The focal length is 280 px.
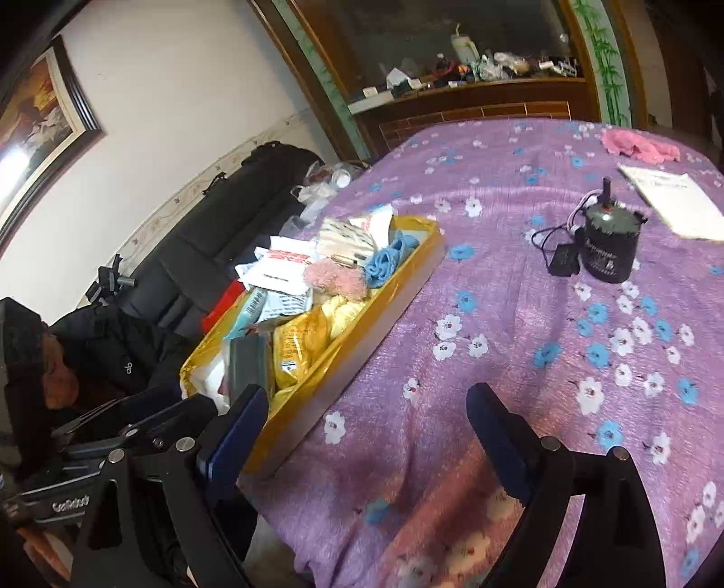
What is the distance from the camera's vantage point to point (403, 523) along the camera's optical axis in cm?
13.3

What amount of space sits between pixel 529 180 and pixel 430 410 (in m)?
0.356

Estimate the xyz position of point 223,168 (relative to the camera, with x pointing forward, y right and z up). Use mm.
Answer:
(1230, -768, 772)

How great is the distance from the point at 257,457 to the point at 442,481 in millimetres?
134

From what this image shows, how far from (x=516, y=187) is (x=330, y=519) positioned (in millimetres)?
435

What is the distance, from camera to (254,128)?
4.256 ft

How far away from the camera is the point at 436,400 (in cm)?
19.0

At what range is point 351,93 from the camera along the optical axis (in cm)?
116.7

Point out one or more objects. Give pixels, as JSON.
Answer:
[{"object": "white paper", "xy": [674, 204]}, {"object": "pink cloth", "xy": [638, 145]}]

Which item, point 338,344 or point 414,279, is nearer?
point 338,344

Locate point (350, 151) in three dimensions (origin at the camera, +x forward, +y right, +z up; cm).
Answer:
(159.7, -9.9, 102.5)

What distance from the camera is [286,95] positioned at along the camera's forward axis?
1376mm

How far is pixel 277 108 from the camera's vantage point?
4.487 feet

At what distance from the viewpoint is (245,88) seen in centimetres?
116.6

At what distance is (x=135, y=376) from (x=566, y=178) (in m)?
0.940

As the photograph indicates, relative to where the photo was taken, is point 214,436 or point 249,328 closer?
point 214,436

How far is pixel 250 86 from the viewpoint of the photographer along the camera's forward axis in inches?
46.38

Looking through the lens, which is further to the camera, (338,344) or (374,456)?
(338,344)
